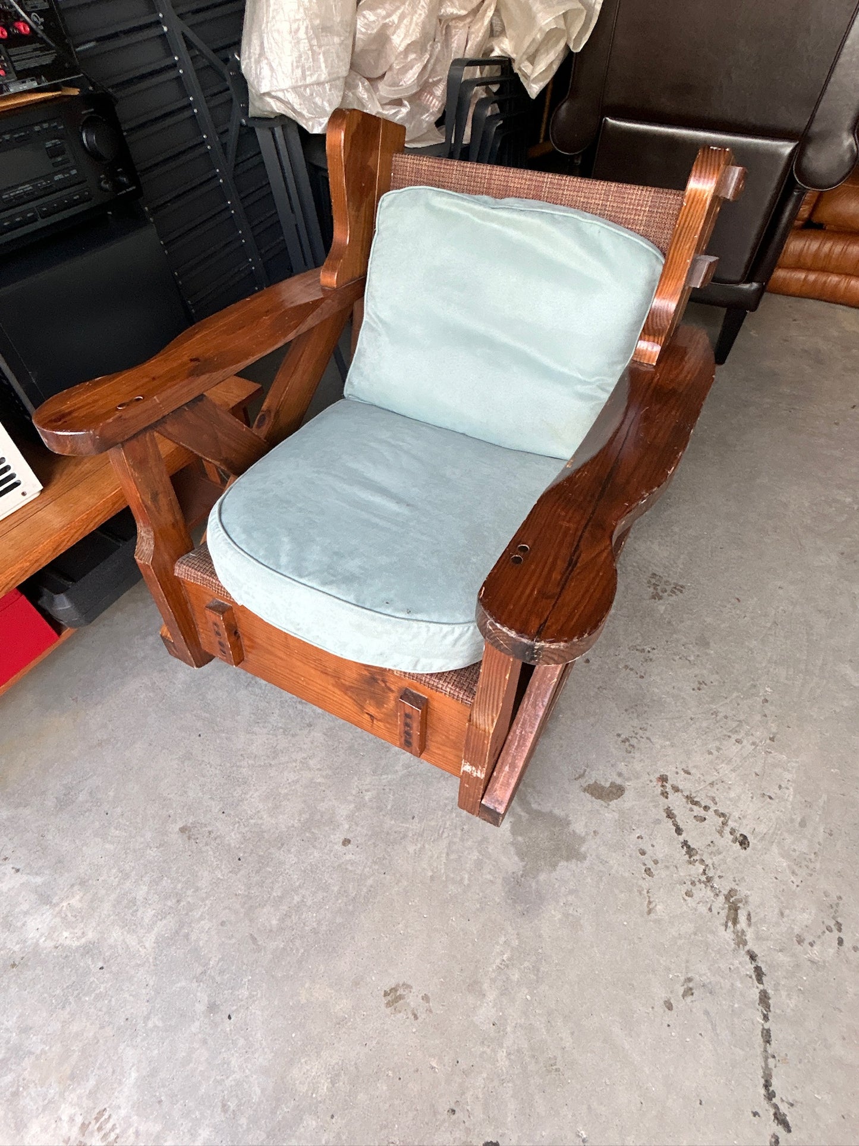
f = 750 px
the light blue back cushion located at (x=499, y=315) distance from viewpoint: 141.8 cm
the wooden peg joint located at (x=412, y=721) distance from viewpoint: 130.4 cm
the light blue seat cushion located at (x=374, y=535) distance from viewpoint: 125.0 cm
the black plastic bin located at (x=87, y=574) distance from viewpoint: 163.5 cm
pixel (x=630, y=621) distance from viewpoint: 182.7 cm
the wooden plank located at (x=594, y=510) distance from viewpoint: 105.6 cm
